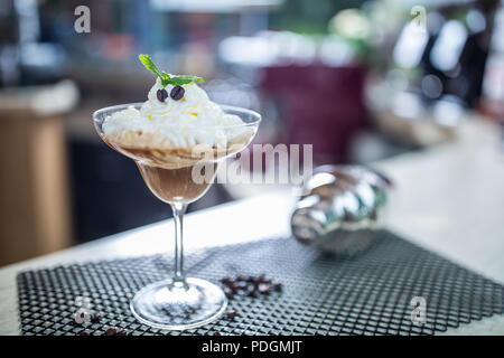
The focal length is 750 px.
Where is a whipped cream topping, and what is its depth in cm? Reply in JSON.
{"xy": [178, 120], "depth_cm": 50.4}
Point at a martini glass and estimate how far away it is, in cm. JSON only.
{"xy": [178, 192], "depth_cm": 54.7}
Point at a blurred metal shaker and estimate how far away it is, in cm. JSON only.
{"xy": [341, 208], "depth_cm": 63.8}
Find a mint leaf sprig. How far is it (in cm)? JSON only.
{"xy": [167, 76], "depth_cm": 51.8}
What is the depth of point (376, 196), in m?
0.680
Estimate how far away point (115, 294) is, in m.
0.567
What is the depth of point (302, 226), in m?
0.635
